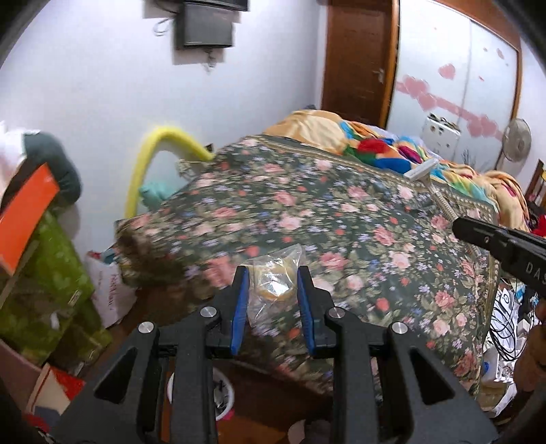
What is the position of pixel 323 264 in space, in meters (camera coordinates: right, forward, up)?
(0.096, 0.386, -0.085)

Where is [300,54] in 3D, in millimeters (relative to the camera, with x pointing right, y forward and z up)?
(292, 1750, 1815)

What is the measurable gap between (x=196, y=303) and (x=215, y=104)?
1.250 meters

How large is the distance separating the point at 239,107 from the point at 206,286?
1.413m

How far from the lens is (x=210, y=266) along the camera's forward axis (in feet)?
1.121

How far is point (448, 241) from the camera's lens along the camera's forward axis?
41.8cm

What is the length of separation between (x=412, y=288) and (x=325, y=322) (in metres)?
0.376

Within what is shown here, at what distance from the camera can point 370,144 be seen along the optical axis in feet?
2.395

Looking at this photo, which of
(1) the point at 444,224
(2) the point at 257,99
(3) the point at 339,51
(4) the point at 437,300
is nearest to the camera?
(4) the point at 437,300

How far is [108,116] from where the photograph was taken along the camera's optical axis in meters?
0.624

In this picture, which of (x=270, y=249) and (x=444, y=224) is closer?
(x=270, y=249)

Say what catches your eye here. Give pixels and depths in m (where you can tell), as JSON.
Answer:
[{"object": "brown wooden door", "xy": [358, 57], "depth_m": 1.883}, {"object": "clear plastic bag", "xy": [273, 279]}, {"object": "dark green floral bedspread", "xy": [307, 212], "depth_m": 0.507}, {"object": "yellow foam tube", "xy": [149, 153], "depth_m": 0.877}, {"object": "standing fan", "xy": [516, 140]}, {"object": "dark screen", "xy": [204, 27]}]

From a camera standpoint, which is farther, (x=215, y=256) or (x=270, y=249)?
(x=270, y=249)

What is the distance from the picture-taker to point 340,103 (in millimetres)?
2415

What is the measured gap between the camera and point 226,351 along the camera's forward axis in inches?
2.50

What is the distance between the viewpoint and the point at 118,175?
0.795 m

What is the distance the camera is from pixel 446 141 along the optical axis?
4.021 feet

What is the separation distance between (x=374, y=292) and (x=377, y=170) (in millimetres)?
411
